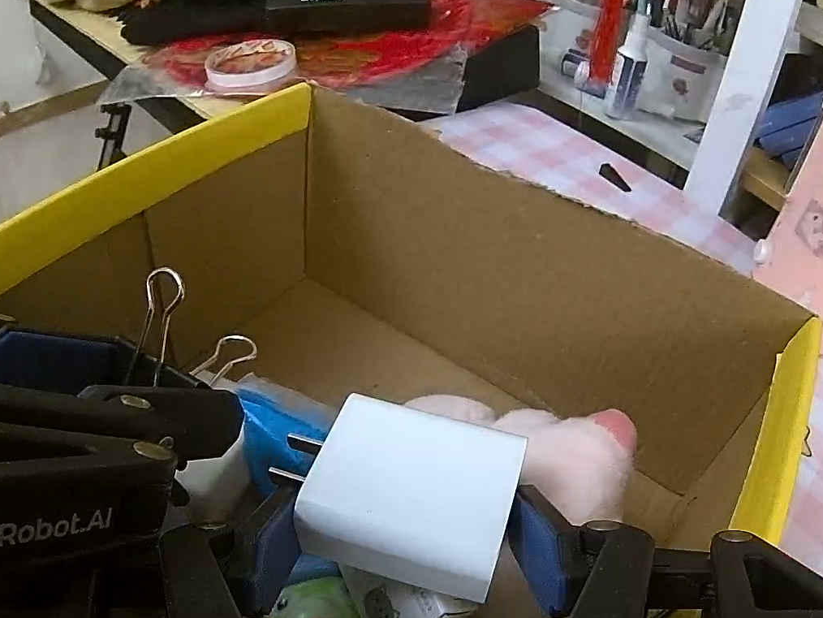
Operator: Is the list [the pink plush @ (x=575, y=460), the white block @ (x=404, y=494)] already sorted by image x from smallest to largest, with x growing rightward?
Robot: no
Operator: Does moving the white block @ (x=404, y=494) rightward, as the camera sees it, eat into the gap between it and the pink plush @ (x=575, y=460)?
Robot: yes
